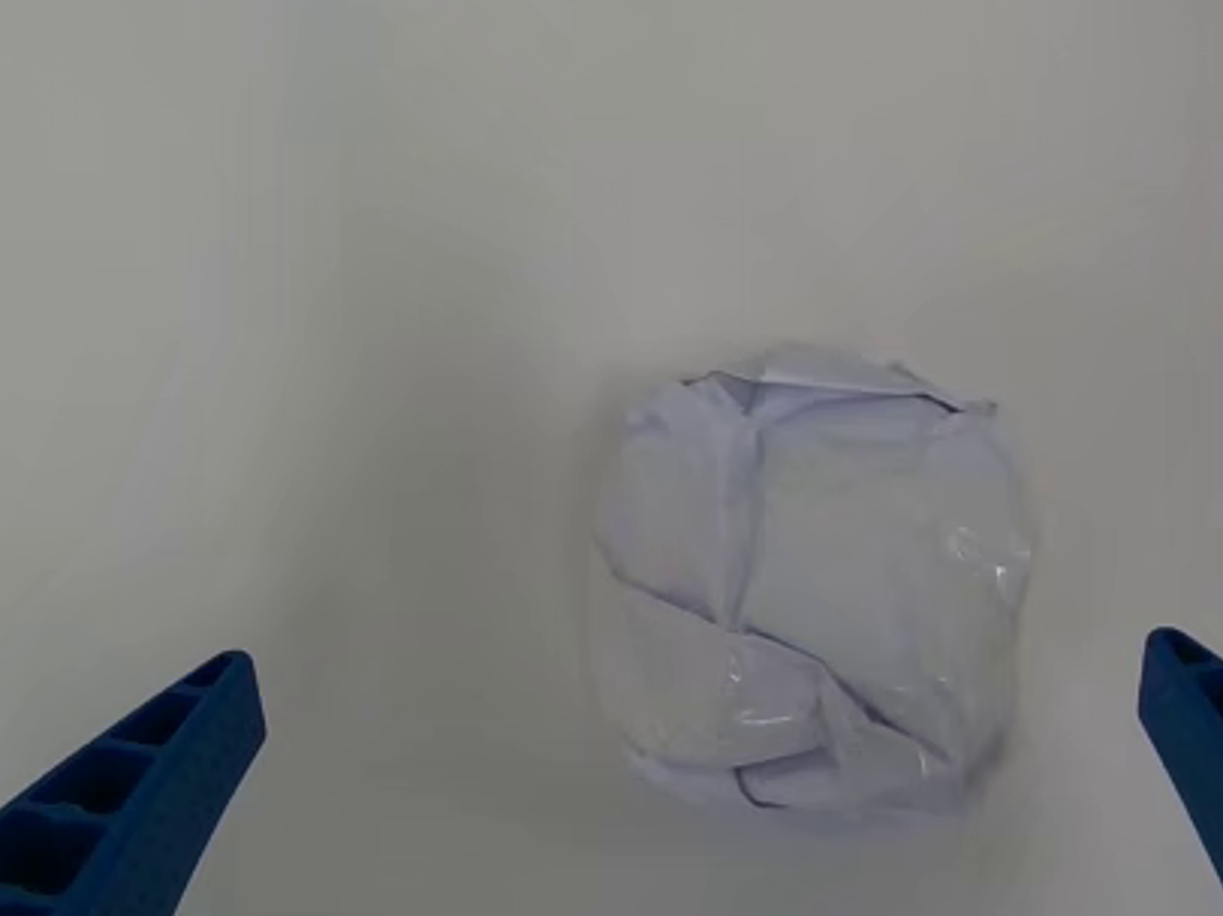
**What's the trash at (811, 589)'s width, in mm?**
about 65mm

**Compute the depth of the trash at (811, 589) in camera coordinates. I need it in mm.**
about 166mm

